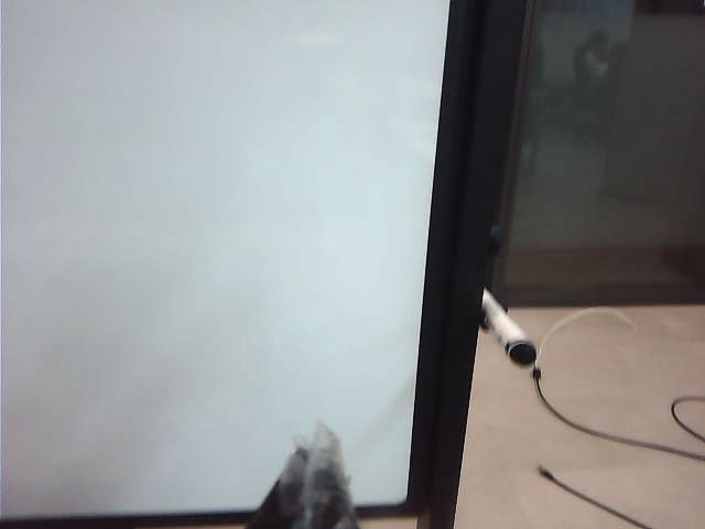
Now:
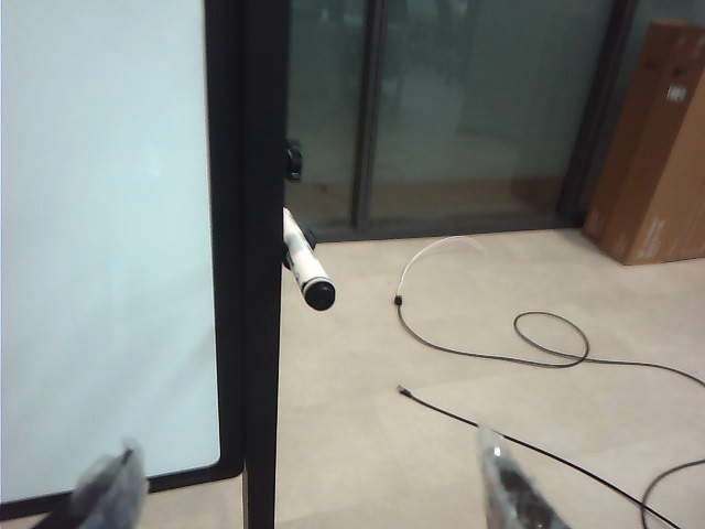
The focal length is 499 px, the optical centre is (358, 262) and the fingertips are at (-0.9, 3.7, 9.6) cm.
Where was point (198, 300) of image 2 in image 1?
[402, 354]
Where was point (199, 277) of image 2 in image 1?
[408, 335]
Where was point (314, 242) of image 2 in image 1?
[505, 309]
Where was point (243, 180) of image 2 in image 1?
[455, 258]
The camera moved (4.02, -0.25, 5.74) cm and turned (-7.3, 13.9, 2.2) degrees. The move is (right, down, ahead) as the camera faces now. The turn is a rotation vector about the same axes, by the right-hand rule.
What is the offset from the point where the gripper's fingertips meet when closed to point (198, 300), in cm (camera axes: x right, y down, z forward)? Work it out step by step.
Same point in image 1: (402, 354)
Lens distortion: small
Without the rotation = (402, 354) rotated by (7.3, -13.9, -2.2) degrees = (283, 290)
Disparity in x = 283 − 198 = 85 px
Pixels from centre = 283 − 358 = -75 px
Depth = (focal length × move right − pixels from centre × move ahead) / disparity = (499 × 4.02 − (-75) × 5.74) / 85 = (2005.98 − (-430.5)) / 85 = 2436.48 / 85 = 28.7 cm
Right of the camera = (x − centre x) × depth / focal length = (198 − 358) × 28.7 / 499 = -9.2 cm
Down from the camera = (y − centre y) × depth / focal length = (300 − 262) × 28.7 / 499 = 2.2 cm
Offset = (right, down, depth) − fingertips = (-9.2, 2.2, 28.7) − (-0.9, 3.7, 9.6) = (-8.3, -1.5, 19.1) cm
Is that point where the fingertips would close? no
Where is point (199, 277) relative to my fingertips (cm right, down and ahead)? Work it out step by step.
Same point in image 1: (408, 335)
Lens distortion: small
Without the rotation = (408, 335) rotated by (7.3, -13.9, -2.2) degrees = (288, 271)
Disparity in x = 288 − 199 = 89 px
Pixels from centre = 288 − 358 = -70 px
Depth = (focal length × move right − pixels from centre × move ahead) / disparity = (499 × 4.02 − (-70) × 5.74) / 89 = (2005.98 − (-401.8)) / 89 = 2407.78 / 89 = 27.1 cm
Right of the camera = (x − centre x) × depth / focal length = (199 − 358) × 27.1 / 499 = -8.6 cm
Down from the camera = (y − centre y) × depth / focal length = (277 − 262) × 27.1 / 499 = 0.8 cm
Offset = (right, down, depth) − fingertips = (-8.6, 0.8, 27.1) − (-0.9, 3.7, 9.6) = (-7.7, -2.9, 17.5) cm
Is that point where the fingertips would close? no
